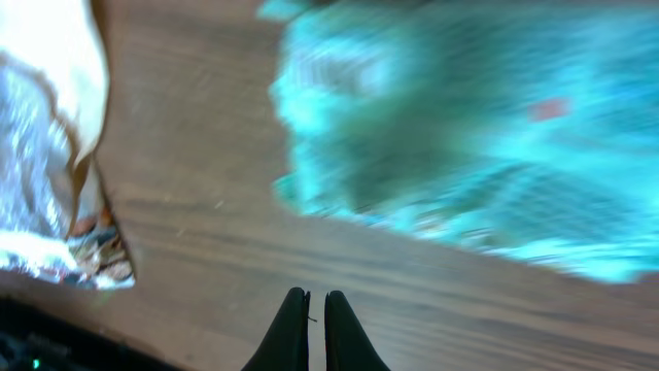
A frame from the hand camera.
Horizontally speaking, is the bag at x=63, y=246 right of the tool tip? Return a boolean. False
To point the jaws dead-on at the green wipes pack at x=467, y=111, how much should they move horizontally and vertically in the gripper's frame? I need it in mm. 45 mm right, 48 mm up
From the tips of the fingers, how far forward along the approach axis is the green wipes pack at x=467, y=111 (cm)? 3 cm
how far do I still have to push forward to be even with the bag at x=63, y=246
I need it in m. 0.09 m
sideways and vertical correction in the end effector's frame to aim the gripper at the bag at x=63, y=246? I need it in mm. 155 mm left, 43 mm down
